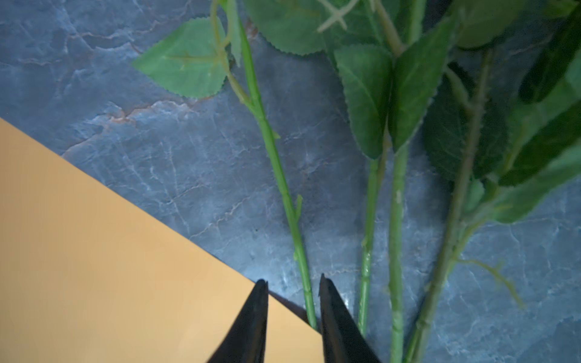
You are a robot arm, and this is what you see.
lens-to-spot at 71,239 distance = 4.6 in
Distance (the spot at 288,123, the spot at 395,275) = 4.0 in
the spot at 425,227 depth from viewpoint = 4.6 in
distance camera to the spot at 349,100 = 3.0 in
